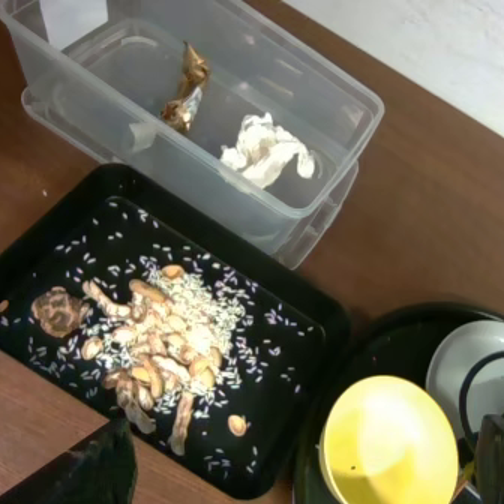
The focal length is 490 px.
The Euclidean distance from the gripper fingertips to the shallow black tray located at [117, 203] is 41.8 cm.
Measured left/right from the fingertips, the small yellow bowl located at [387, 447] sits 6.9 cm to the right.
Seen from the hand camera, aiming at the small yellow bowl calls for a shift down.
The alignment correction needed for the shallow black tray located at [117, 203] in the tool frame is 18.2 cm to the left and 7.2 cm down.
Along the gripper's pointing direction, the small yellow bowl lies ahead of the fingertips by 25.0 cm.
